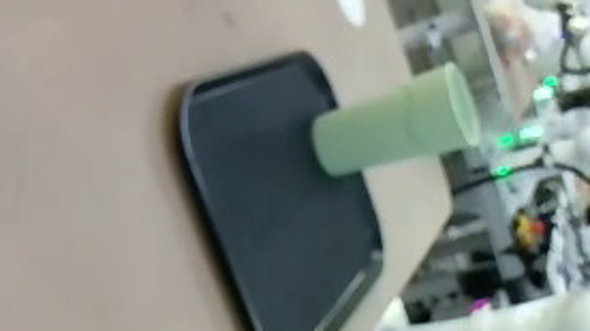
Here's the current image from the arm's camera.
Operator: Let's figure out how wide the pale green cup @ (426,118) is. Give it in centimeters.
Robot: 6.9 cm.
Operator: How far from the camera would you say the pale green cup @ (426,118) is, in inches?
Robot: 29.9 in.
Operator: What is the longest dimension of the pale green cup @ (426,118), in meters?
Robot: 0.172 m.
